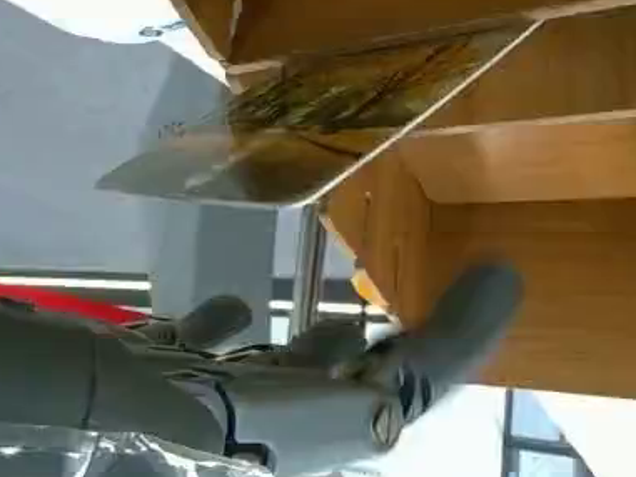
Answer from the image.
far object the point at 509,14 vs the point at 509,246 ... point at 509,246
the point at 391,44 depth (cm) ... 14
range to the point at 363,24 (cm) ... 14
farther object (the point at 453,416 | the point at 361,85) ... point at 453,416
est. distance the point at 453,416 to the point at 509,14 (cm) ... 570
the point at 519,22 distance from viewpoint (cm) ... 13
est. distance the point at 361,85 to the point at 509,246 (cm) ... 12
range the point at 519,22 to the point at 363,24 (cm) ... 3
